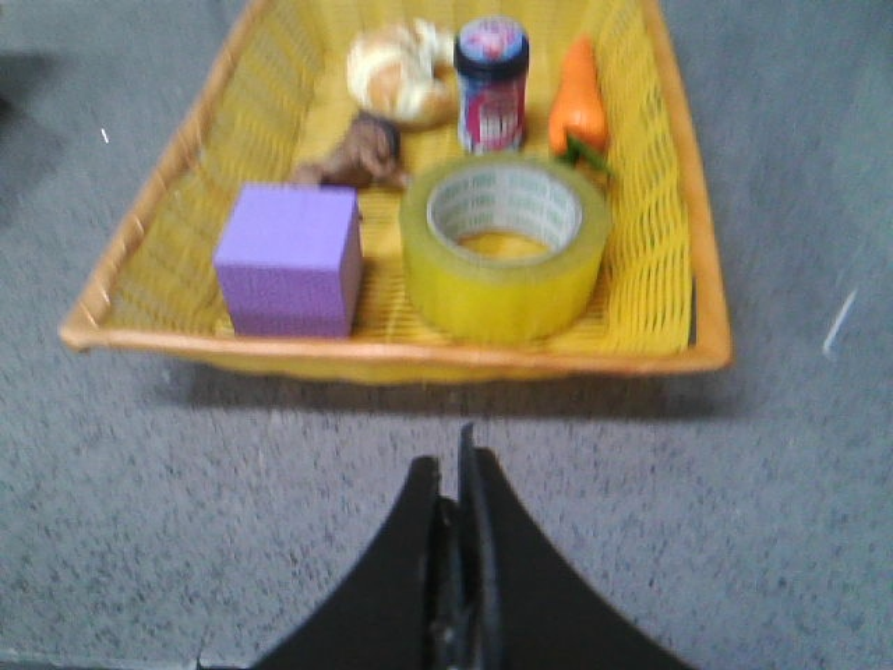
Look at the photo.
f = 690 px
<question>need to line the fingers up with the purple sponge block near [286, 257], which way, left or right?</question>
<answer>left</answer>
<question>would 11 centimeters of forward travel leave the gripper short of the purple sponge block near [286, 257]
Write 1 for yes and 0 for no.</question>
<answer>1</answer>
